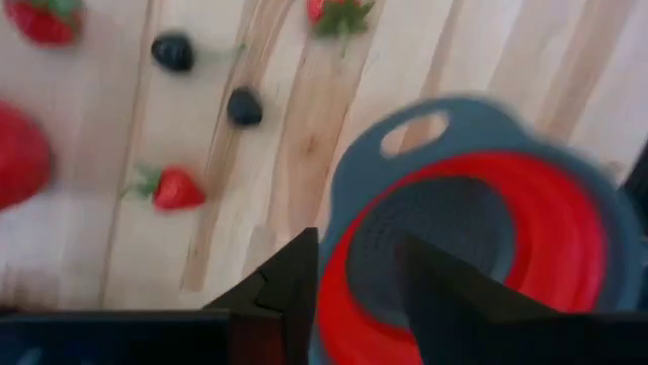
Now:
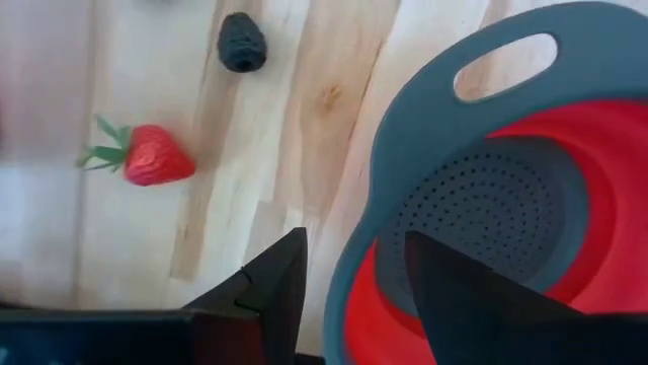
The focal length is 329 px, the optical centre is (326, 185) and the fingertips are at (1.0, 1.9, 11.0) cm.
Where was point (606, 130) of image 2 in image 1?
[508, 172]
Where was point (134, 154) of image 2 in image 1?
[162, 188]
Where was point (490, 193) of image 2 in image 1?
[428, 219]
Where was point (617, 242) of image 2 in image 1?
[534, 257]
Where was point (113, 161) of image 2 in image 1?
[145, 192]
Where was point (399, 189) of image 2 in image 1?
[351, 211]
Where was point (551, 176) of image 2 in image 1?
[478, 206]
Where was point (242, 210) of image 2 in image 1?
[240, 234]
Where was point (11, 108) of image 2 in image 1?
[70, 154]
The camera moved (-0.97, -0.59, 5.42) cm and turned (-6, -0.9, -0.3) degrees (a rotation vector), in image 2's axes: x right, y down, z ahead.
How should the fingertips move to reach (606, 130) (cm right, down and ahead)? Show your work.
In image 1: (508, 172)
Lens distortion: small
Corrected for the turn = (508, 172) rotated by (6, 0.9, 0.3) degrees = (517, 138)
Shift in x = 517 − 606 = -89 px
Pixels from centre = 517 − 326 = 191 px
Depth = (focal length × move right − pixels from centre × move ahead) ÷ shift = (329 × (-0.97) − 191 × 5.42) ÷ (-89) = (-319.13 − 1035.22) ÷ (-89) = -1354.35 ÷ (-89) = 15.2 cm
Right of the camera ≈ 13.1 cm
Down from the camera ≈ -2.6 cm
From the fingertips = (right, down, depth) − fingertips = (13.1, -2.6, 15.2) − (1.0, 1.9, 11.0) = (12.1, -4.5, 4.2) cm
Would closing now pinch that exact spot? no
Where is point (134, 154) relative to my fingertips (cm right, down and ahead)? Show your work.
In image 1: (162, 188)
Lens distortion: small
Corrected for the turn = (162, 188) rotated by (6, 0.9, 0.3) degrees = (168, 153)
Shift in x = 168 − 134 = 34 px
Pixels from centre = 168 − 326 = -158 px
Depth = (focal length × move right − pixels from centre × move ahead) ÷ shift = (329 × (-0.97) − (-158) × 5.42) ÷ 34 = (-319.13 − (-856.36)) ÷ 34 = 537.23 ÷ 34 = 15.8 cm
Right of the camera ≈ -9.4 cm
Down from the camera ≈ -1.5 cm
From the fingertips = (right, down, depth) − fingertips = (-9.4, -1.5, 15.8) − (1.0, 1.9, 11.0) = (-10.4, -3.4, 4.8) cm
Would closing now pinch that exact spot? no
